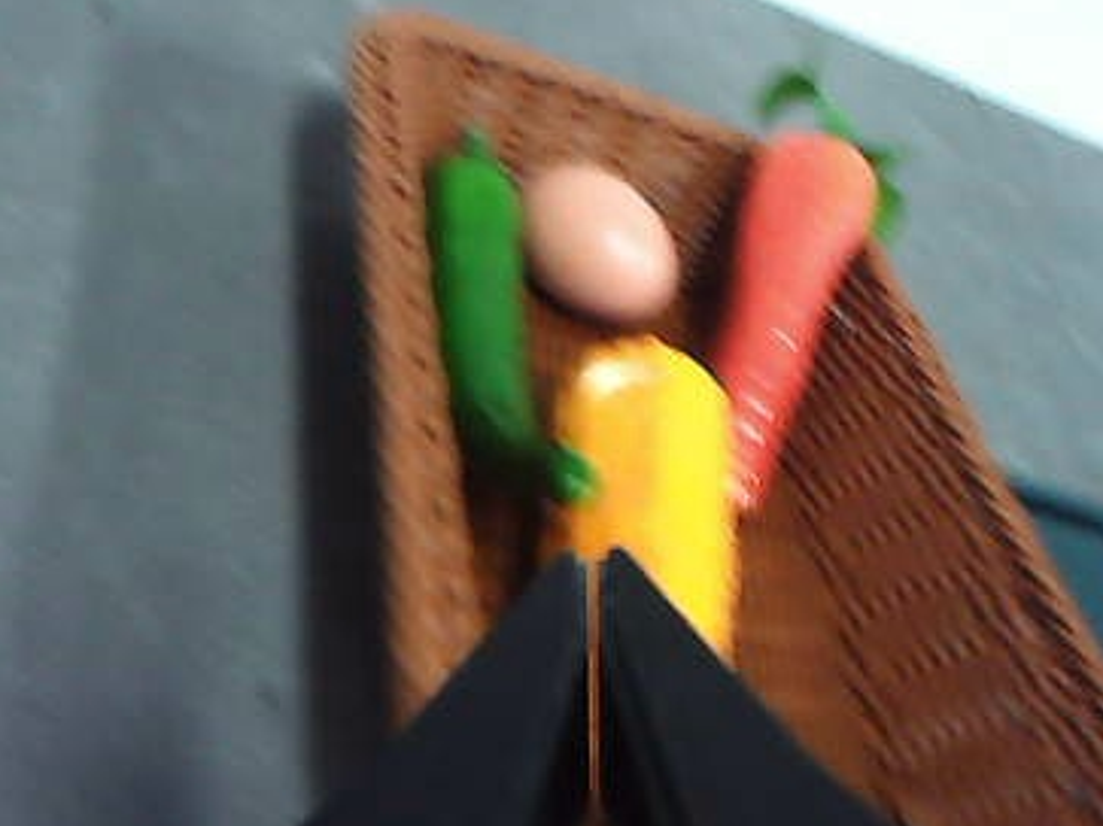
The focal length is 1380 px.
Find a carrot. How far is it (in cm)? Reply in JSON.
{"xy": [788, 259], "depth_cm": 43.9}
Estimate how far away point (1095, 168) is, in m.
0.895
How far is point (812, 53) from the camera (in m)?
0.792
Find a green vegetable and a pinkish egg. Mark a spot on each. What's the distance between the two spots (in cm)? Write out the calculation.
Green vegetable: at (484, 314), depth ≈ 38.0 cm
Pinkish egg: at (603, 238), depth ≈ 42.6 cm
Offset across the image ≈ 3.9 cm
Depth offset = 42.6 - 38.0 = 4.6 cm
Total distance = √(offset across the image² + depth offset²) = √(3.9² + 4.6²) = 6.0 cm
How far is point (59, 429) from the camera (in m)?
0.327
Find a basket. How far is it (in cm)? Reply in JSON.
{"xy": [937, 684], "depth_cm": 37.0}
